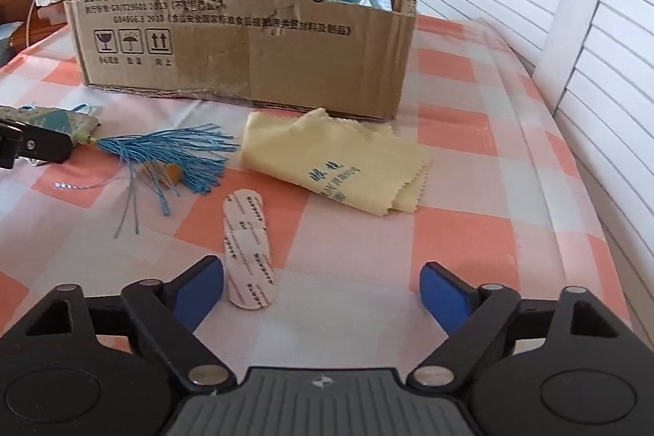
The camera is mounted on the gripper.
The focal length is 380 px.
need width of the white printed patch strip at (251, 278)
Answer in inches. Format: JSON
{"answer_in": 0.8}
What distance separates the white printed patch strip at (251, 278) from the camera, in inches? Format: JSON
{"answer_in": 6.3}
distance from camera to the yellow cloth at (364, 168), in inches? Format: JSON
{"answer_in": 8.4}
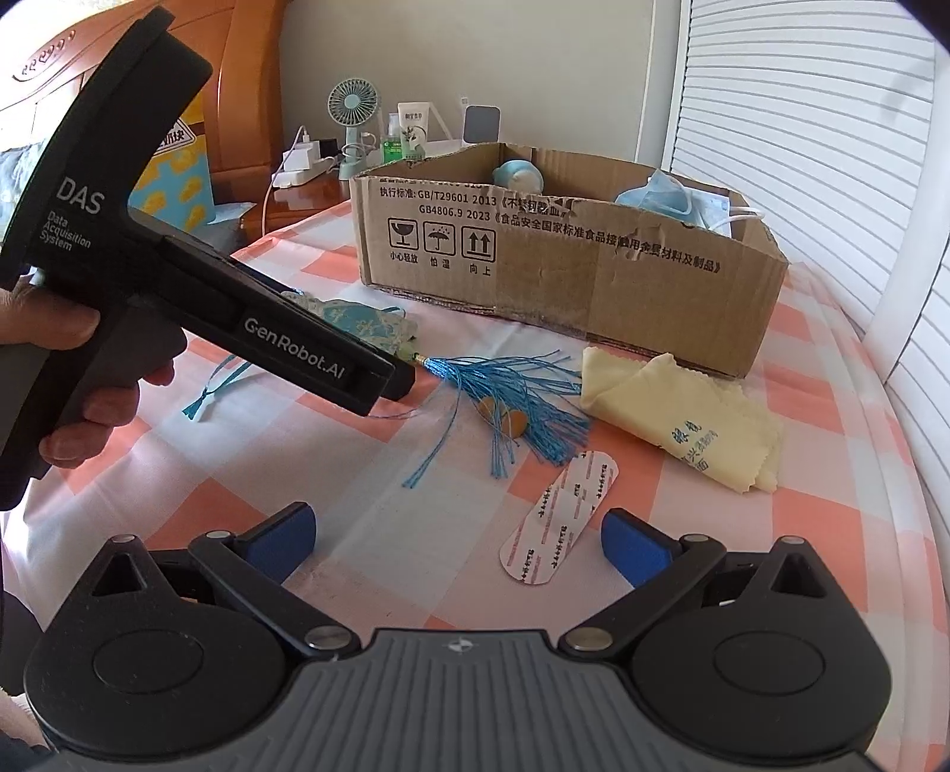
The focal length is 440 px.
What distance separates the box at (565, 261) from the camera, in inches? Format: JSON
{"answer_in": 8.6}
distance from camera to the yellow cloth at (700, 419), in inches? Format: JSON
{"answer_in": 7.4}
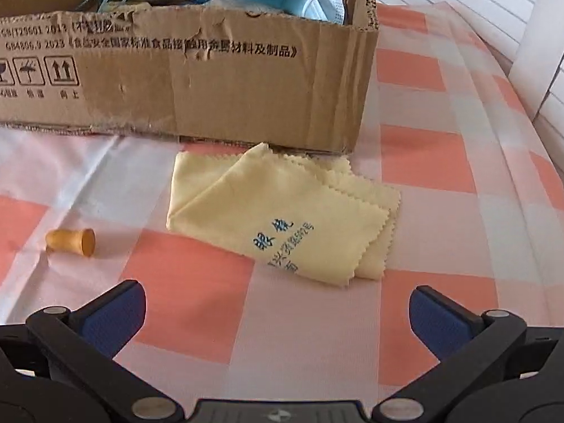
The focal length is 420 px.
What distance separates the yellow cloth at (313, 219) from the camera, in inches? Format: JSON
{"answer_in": 7.7}
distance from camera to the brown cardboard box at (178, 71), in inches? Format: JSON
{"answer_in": 7.9}
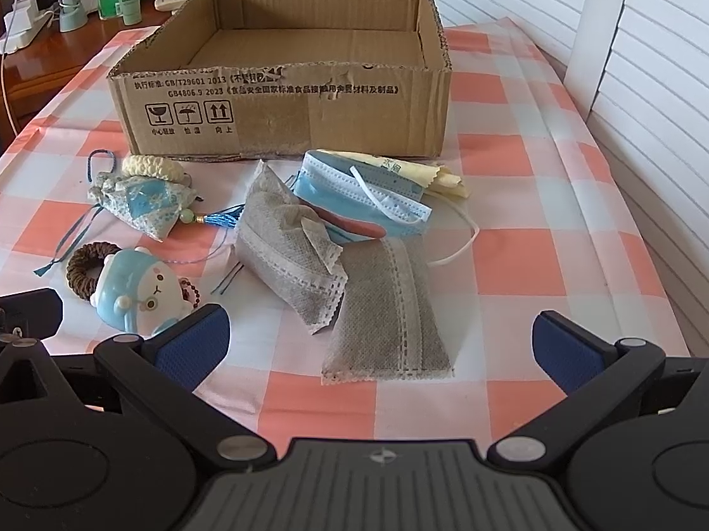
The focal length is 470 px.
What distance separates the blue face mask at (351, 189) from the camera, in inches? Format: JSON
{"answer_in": 11.1}
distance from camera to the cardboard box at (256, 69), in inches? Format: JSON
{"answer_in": 12.0}
